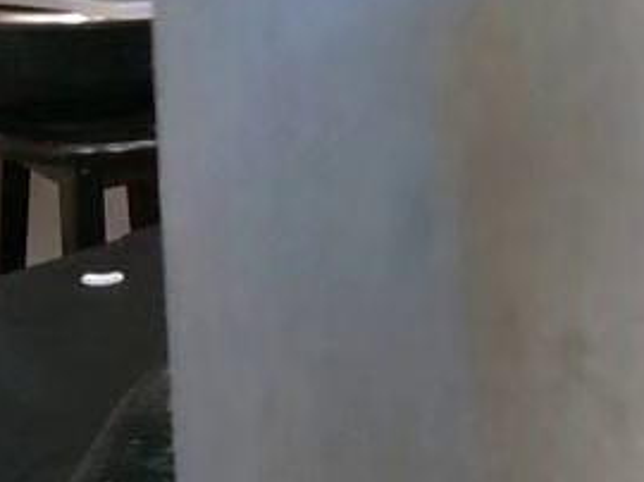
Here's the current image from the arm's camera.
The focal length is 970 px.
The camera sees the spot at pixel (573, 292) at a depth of 5 cm.
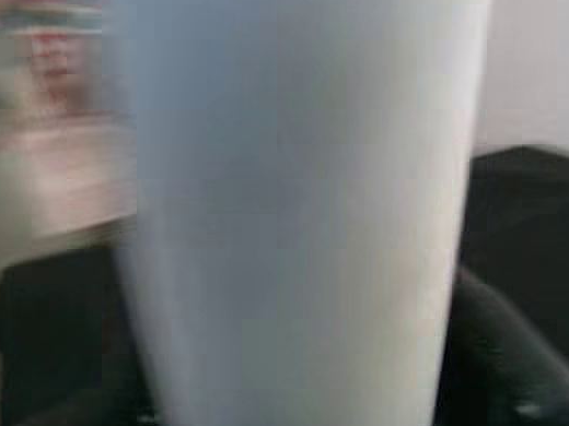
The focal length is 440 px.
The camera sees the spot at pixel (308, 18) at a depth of 5 cm.
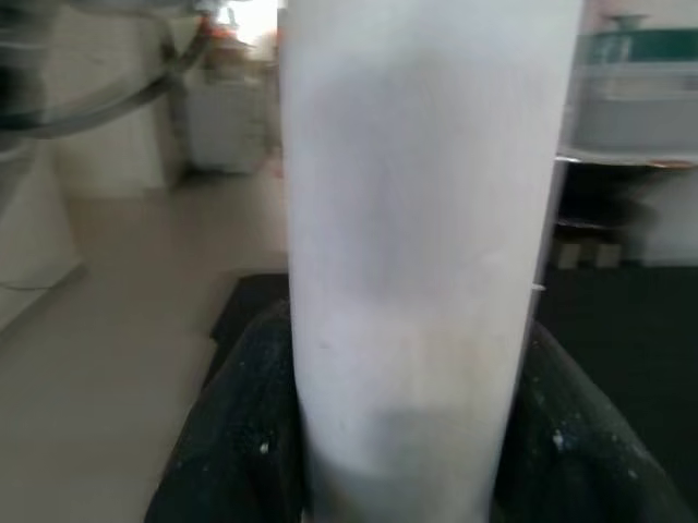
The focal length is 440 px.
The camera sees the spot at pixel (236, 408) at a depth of 6 cm.
